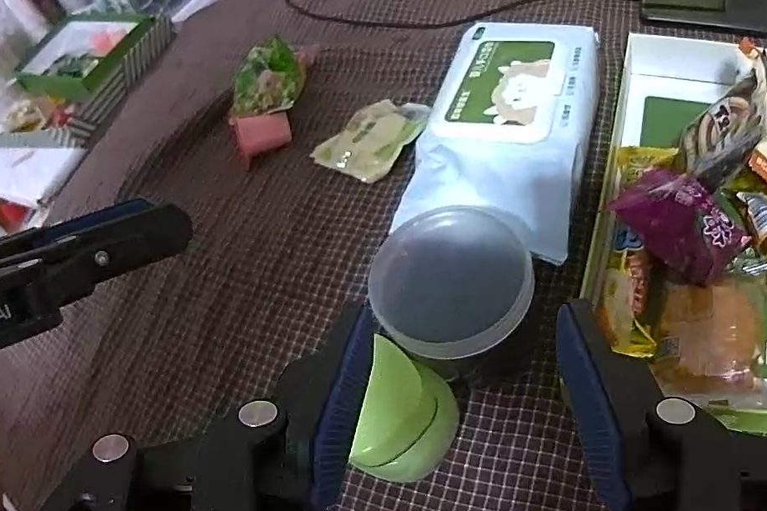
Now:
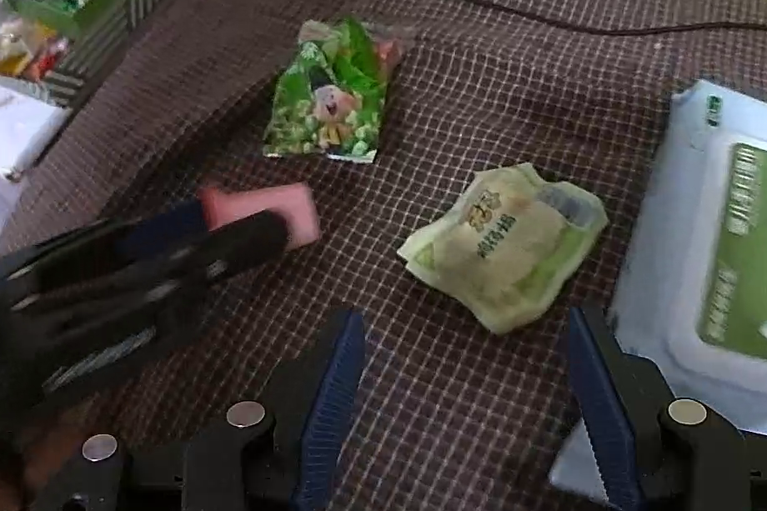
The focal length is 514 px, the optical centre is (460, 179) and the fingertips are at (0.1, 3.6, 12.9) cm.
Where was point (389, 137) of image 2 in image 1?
[307, 104]
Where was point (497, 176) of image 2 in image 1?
[368, 108]
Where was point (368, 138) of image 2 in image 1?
[290, 95]
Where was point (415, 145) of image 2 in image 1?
[324, 107]
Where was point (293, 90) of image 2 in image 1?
[245, 81]
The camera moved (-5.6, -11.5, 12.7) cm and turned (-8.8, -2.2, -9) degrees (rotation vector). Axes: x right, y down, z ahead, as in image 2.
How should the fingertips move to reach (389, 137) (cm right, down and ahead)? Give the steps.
Match in image 1: (307, 104)
Lens distortion: small
Corrected for the turn = (307, 104) rotated by (8.8, 2.2, 9) degrees = (343, 0)
Parallax in y = 0 - 137 = -137 px
Pixels from centre = 0 - 179 = -179 px
Depth = (focal length * move down - pixels from centre * move ahead) / parallax = (514 * (-11.5) - (-179) * 12.7) / (-137) = (-5911 - (-2273.3)) / (-137) = -3637.7 / (-137) = 26.6 cm
Right of the camera = (x - centre x) * depth / focal length = (389 - 460) * 26.6 / 514 = -3.7 cm
Down from the camera = (y - centre y) * depth / focal length = (137 - 179) * 26.6 / 514 = -2.2 cm
Offset = (right, down, depth) - fingertips = (-3.7, -2.2, 26.6) - (0.1, 3.6, 12.9) = (-3.8, -5.8, 13.7) cm
Between the fingers? no
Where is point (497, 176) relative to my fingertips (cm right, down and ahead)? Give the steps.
Match in image 1: (368, 108)
Lens distortion: small
Corrected for the turn = (368, 108) rotated by (8.8, 2.2, 9) degrees = (404, 14)
Parallax in y = 14 - 176 = -162 px
Pixels from centre = 14 - 179 = -165 px
Depth = (focal length * move down - pixels from centre * move ahead) / parallax = (514 * (-11.5) - (-165) * 12.7) / (-162) = (-5911 - (-2095.5)) / (-162) = -3815.5 / (-162) = 23.6 cm
Right of the camera = (x - centre x) * depth / focal length = (497 - 460) * 23.6 / 514 = 1.7 cm
Down from the camera = (y - centre y) * depth / focal length = (176 - 179) * 23.6 / 514 = -0.1 cm
Offset = (right, down, depth) - fingertips = (1.7, -0.1, 23.6) - (0.1, 3.6, 12.9) = (1.6, -3.7, 10.7) cm
Between the fingers? no
